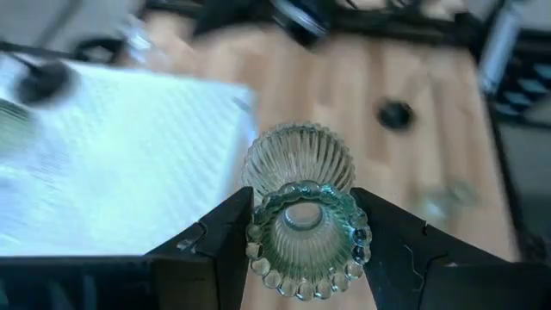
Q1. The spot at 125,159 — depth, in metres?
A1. roughly 0.284 metres

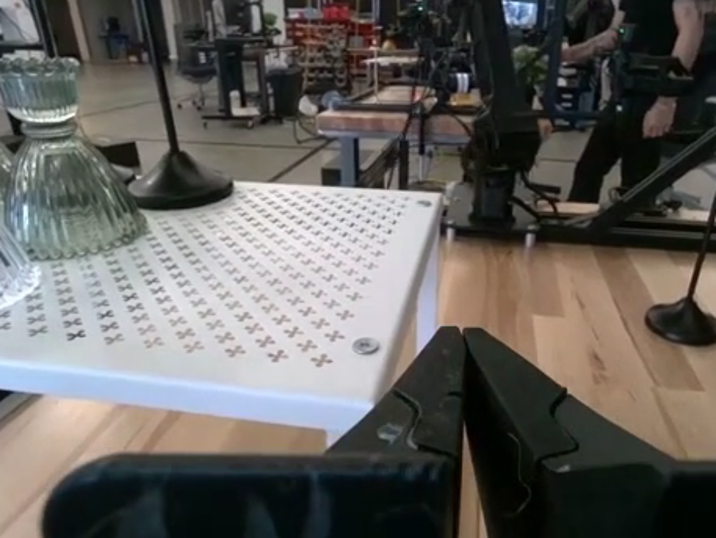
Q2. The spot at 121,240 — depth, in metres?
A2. roughly 0.289 metres

